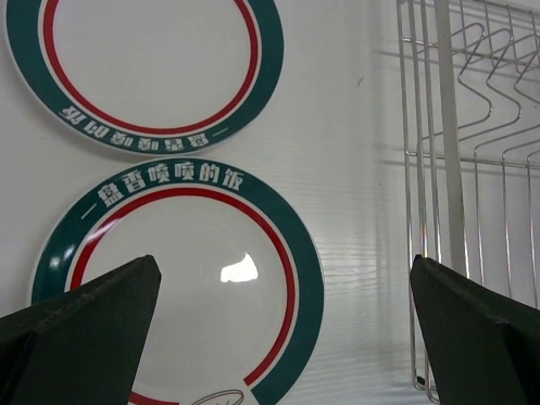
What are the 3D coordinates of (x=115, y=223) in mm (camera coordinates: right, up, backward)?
(-109, -15, -309)

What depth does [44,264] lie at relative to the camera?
0.28m

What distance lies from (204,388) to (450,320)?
0.24m

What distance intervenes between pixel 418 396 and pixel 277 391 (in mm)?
126

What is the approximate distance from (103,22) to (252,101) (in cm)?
12.6

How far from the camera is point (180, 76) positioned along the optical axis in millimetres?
341

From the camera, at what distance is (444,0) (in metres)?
0.31

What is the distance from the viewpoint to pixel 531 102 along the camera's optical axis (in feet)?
1.40

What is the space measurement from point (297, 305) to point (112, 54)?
23.5 centimetres

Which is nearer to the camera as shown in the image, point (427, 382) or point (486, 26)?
point (427, 382)

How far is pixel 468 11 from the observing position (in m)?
0.43

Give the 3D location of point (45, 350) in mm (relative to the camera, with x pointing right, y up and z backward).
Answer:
(-44, -29, -86)

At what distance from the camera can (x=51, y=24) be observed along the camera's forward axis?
1.058ft

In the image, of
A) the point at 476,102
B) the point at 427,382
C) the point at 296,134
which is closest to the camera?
the point at 427,382

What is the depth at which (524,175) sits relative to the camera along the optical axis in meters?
0.41

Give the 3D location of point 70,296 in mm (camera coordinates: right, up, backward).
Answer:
(-49, -23, -107)

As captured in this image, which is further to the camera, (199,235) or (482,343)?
(199,235)

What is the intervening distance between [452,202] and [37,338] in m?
0.26

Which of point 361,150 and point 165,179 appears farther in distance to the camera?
point 361,150

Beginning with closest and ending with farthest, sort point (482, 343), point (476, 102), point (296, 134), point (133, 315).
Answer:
1. point (482, 343)
2. point (133, 315)
3. point (296, 134)
4. point (476, 102)

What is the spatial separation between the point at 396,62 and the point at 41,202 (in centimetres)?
31.9

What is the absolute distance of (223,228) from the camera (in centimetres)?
32.6

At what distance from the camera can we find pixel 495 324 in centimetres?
8.1
